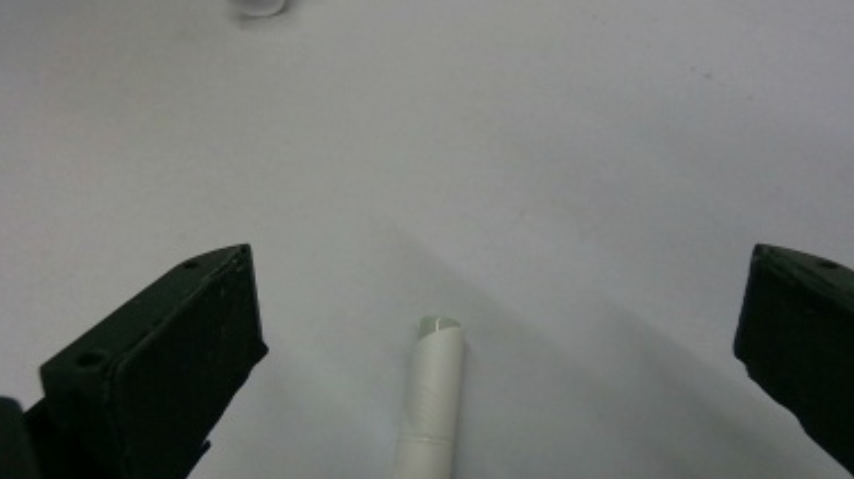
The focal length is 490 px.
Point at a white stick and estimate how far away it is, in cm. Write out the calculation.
Location: (430, 405)
Edge pixels: (404, 405), (458, 411)
Span in the image = sqrt((458 - 404)^2 + (411 - 405)^2) = 54 px
Real span: about 1.3 cm
Depth = focal length * real span / span in the image = 490 * 1.3 / 54 = 11.8 cm
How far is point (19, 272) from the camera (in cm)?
15.6
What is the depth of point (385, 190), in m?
0.154
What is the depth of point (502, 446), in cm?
11.4
